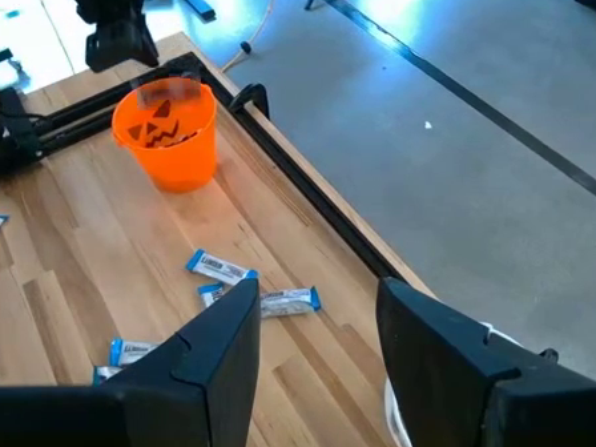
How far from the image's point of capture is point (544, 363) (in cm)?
6.5

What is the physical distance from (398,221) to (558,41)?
4.861 feet

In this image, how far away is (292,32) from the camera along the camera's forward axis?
7.778 feet

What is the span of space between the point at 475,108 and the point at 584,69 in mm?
649

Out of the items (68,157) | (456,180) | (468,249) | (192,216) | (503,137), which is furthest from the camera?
(503,137)

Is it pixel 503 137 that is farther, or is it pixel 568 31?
pixel 568 31

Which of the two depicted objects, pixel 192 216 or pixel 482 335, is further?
pixel 192 216

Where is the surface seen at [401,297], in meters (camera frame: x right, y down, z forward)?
(0.022, 0.015, 0.092)

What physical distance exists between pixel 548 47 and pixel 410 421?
2.684 m

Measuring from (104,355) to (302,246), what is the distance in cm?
29.2

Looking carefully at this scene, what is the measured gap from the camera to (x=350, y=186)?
1.770 meters

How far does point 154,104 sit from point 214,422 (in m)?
0.669

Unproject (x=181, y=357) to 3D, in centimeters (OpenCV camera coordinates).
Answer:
(-1.8, 2.0, 6.5)

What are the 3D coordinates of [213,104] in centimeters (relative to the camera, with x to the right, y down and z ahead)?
(-12.2, -17.1, 61.4)

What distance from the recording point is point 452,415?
2.73 inches

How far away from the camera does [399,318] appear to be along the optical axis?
0.089m

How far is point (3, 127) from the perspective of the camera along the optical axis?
665mm

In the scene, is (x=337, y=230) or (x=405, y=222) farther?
(x=405, y=222)

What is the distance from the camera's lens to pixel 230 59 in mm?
2258

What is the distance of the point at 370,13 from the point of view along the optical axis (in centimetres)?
245.8

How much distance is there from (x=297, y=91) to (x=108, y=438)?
217.4 cm

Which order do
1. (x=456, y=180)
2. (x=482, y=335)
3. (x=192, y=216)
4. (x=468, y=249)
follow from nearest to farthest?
(x=482, y=335)
(x=192, y=216)
(x=468, y=249)
(x=456, y=180)

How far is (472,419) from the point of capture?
0.209 ft
